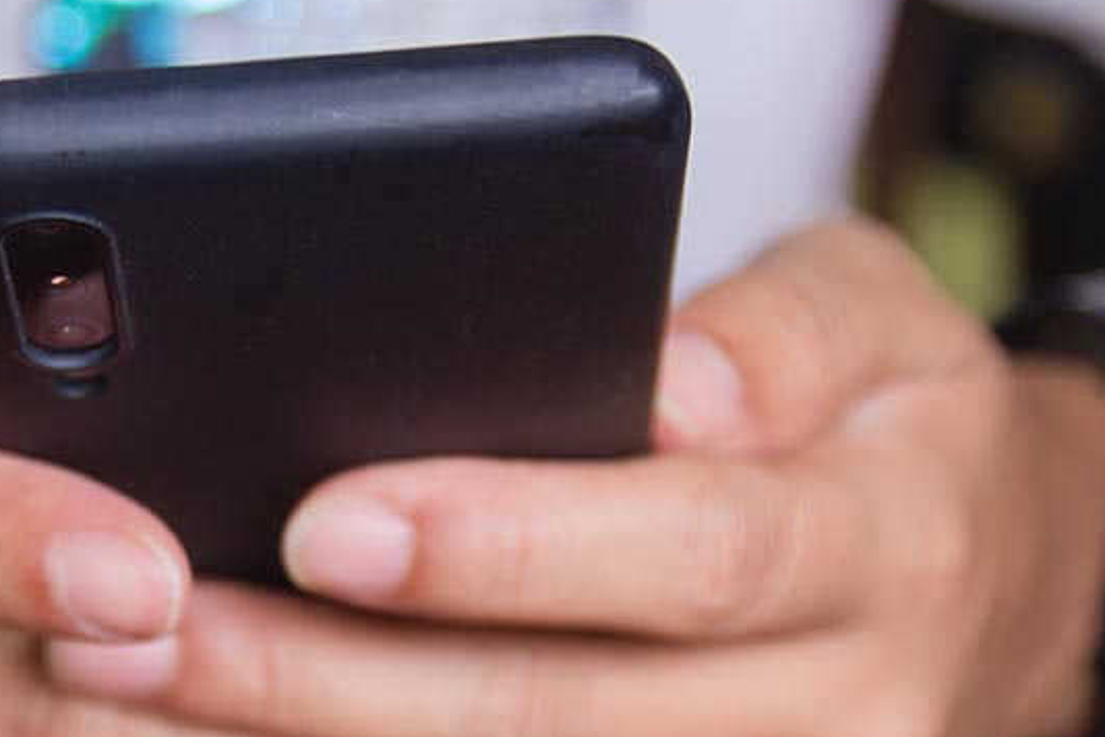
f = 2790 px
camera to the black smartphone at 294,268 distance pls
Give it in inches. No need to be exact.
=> 11 in
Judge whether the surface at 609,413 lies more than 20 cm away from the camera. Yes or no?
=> yes
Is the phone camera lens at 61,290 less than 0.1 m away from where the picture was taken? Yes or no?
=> no
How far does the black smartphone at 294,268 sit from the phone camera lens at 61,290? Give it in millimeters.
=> 23 mm
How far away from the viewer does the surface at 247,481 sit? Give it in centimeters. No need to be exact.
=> 30 cm
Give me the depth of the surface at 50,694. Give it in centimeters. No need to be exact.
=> 32 cm
